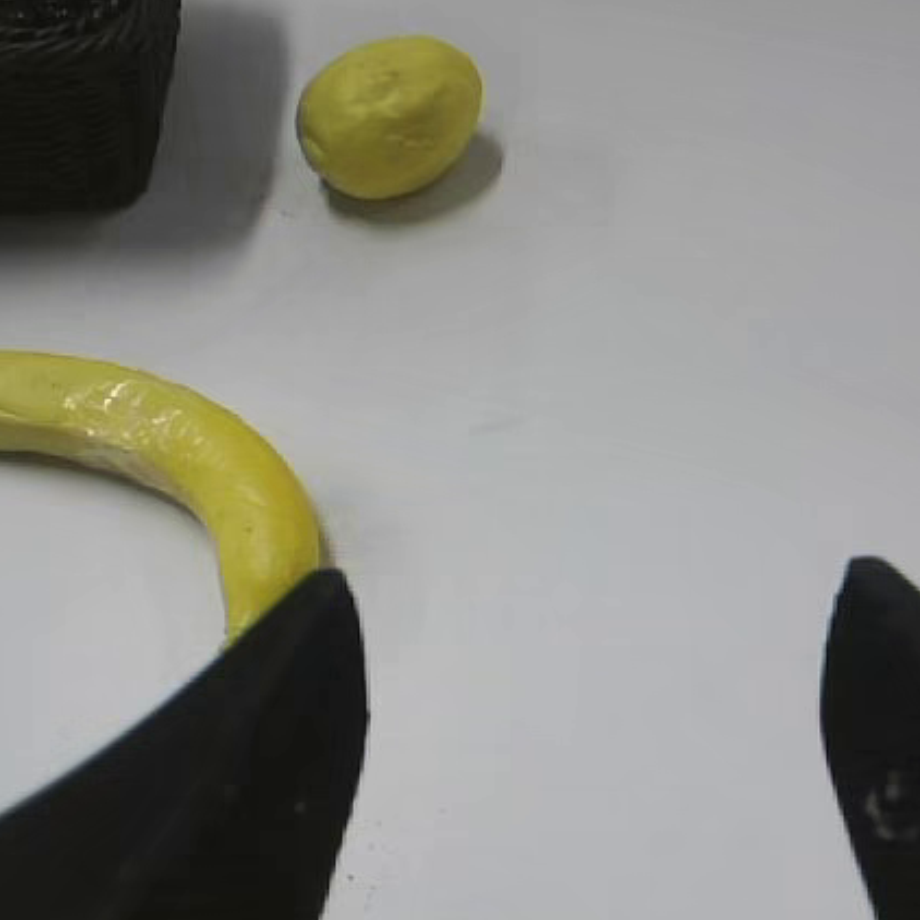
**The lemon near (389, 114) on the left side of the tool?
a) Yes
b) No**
a

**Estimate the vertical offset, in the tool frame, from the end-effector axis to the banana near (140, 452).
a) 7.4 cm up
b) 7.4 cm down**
b

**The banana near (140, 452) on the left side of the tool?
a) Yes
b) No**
a

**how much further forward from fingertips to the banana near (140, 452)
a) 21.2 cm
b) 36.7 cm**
a

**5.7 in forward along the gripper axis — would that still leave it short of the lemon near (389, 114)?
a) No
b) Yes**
b

